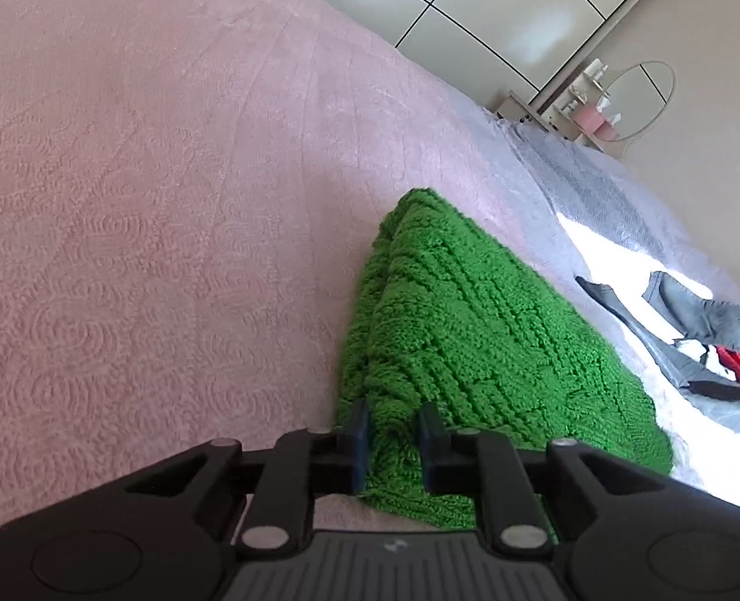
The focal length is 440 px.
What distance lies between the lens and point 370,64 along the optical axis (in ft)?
2.61

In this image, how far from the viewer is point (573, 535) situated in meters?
0.07

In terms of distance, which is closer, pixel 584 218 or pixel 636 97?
pixel 584 218

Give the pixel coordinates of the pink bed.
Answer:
(137,211)

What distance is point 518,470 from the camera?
0.264 feet

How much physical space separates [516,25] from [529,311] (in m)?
2.28

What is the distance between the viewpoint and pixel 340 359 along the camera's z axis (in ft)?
0.73

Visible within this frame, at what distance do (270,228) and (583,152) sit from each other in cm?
135.0

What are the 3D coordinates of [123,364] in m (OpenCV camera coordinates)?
(-0.096, 0.024, 0.151)

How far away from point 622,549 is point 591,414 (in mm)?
237

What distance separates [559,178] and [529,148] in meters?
0.16

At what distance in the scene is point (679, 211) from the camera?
142.0 cm

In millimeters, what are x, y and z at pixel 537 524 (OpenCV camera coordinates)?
(27, 37, 62)

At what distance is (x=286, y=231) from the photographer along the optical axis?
0.28m

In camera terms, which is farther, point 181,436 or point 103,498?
point 181,436

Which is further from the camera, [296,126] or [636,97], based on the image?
[636,97]

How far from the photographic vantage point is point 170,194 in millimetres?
232

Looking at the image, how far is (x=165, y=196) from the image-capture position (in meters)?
0.23
